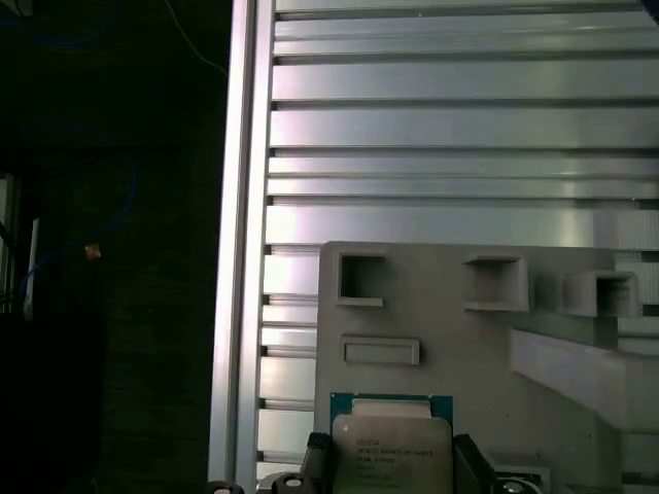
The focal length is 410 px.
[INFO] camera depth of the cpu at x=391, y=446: 13 centimeters
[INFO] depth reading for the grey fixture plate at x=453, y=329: 30 centimeters
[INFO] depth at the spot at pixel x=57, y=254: 118 centimeters
